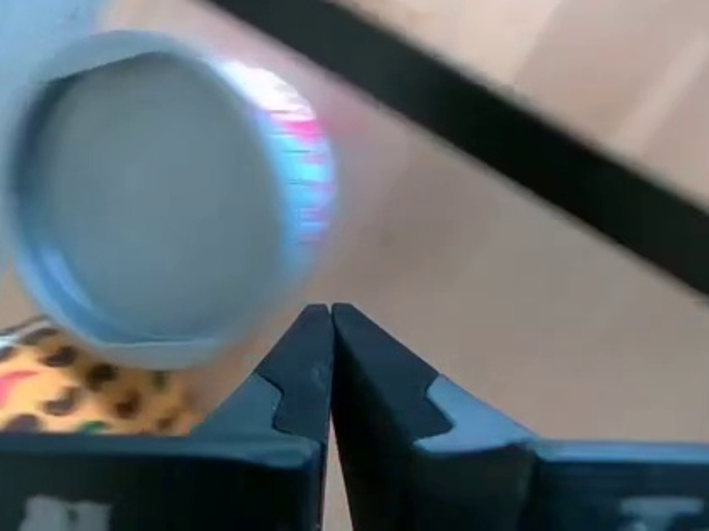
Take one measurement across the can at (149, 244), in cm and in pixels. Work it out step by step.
Real span: about 6.6 cm
Endpoints: (111, 358), (214, 56)
Span in pixels = sqrt((214 - 111)^2 + (358 - 56)^2) = 319 px
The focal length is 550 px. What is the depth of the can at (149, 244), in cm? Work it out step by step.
Distance = focal length * real span / span in pixels = 550 * 6.6 / 319 = 11.4 cm
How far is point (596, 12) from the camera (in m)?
0.222
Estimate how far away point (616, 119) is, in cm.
22.7
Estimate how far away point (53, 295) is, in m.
0.120
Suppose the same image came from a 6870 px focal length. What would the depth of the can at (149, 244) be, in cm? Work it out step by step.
Distance = focal length * real span / span in pixels = 6870 * 6.6 / 319 = 142.1 cm
